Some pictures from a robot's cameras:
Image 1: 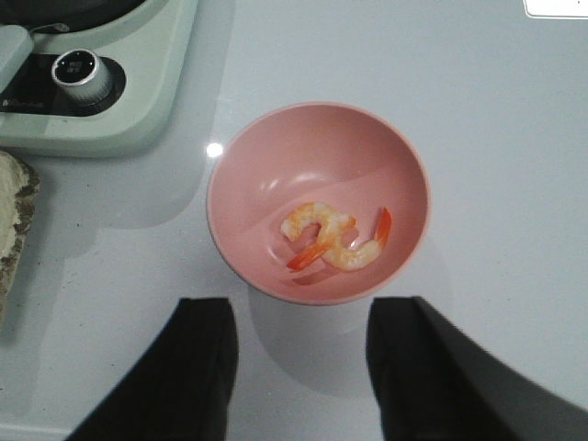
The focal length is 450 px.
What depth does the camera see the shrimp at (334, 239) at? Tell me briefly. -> Roughly 29.8 centimetres from the viewpoint.
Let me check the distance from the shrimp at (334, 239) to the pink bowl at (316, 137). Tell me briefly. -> They're about 7.2 centimetres apart.
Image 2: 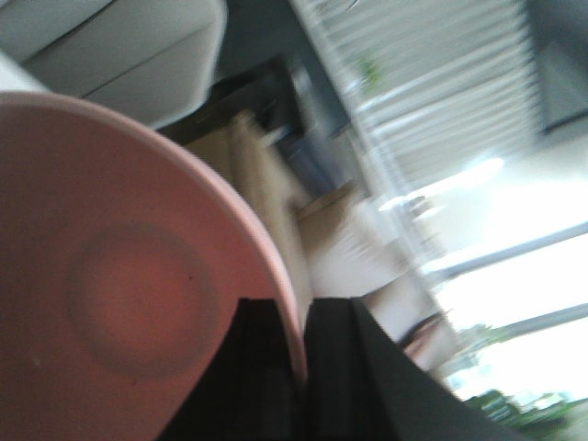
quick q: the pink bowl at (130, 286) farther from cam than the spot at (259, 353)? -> Yes
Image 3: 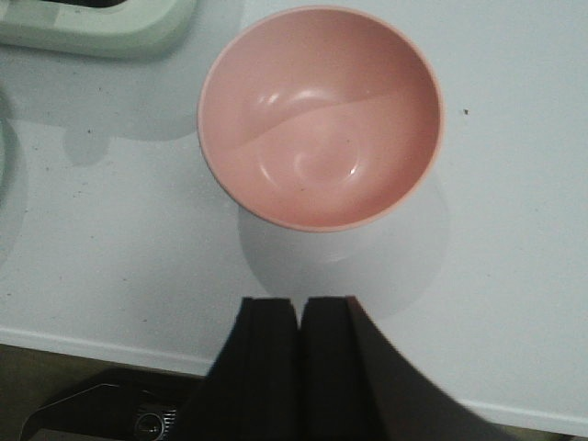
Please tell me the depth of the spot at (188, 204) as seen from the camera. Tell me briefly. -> About 29.9 centimetres.
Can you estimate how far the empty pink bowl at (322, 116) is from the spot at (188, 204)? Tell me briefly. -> Looks like 10.6 centimetres.
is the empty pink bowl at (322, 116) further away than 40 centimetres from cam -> No
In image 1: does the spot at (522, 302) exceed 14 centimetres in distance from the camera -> Yes
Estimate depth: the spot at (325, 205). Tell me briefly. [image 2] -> It's roughly 172.9 centimetres from the lens.
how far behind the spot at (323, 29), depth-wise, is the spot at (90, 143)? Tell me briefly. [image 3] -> The spot at (90, 143) sits 4.6 centimetres further back.
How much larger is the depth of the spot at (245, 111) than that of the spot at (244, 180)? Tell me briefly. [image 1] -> 6.9 centimetres behind.
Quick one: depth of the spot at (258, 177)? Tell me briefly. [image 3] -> About 26.0 centimetres.
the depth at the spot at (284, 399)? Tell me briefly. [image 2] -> Somewhere near 7.6 centimetres.
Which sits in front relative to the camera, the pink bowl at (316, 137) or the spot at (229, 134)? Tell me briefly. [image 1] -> The pink bowl at (316, 137), by the look of it.
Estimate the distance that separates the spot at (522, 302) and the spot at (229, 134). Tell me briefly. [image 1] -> I'd say 24.3 centimetres.
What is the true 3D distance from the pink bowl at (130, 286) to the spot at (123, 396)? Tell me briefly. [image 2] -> Around 3.7 centimetres, point to point.
